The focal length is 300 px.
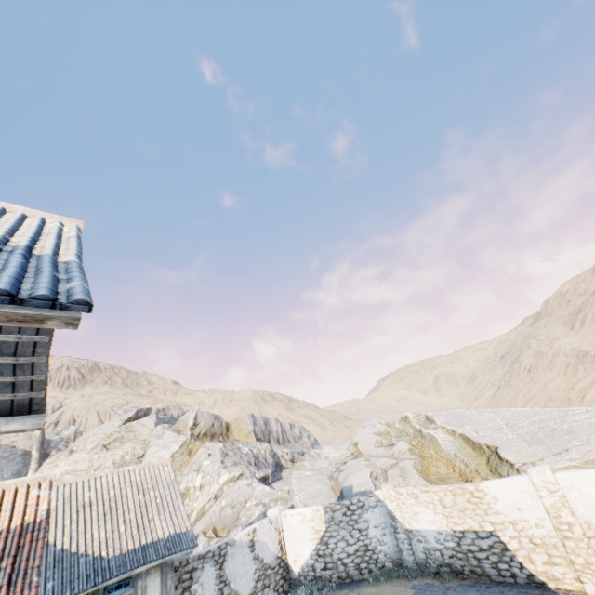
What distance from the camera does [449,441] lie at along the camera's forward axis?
17625 millimetres

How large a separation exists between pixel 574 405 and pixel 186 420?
56311mm

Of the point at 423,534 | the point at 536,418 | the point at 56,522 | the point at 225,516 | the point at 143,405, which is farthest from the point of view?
the point at 143,405

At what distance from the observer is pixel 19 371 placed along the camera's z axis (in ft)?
17.5

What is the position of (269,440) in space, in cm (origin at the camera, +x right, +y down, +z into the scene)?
(-340, 1713, 3572)

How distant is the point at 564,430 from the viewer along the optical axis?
13.2 metres

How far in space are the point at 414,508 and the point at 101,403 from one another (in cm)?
8263

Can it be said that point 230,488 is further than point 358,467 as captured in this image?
Yes

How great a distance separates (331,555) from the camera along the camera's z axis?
13.7 metres

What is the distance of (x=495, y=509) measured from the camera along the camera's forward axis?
10.9 metres

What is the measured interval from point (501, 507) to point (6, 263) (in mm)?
15091

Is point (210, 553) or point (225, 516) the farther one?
point (225, 516)

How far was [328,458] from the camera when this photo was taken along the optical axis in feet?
82.9

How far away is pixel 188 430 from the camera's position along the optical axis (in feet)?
108

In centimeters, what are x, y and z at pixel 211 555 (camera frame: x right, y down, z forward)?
(-332, 995, 1147)

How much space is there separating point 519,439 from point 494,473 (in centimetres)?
206

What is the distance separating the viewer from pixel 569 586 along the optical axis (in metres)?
9.19

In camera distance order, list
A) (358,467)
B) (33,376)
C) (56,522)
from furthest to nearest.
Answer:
1. (358,467)
2. (56,522)
3. (33,376)

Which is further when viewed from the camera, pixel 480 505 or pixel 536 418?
pixel 536 418

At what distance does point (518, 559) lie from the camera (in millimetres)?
10195

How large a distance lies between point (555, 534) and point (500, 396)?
75120mm

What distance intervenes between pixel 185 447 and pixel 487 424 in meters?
28.5

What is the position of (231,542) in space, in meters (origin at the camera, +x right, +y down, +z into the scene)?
(-2.72, 10.18, 12.36)
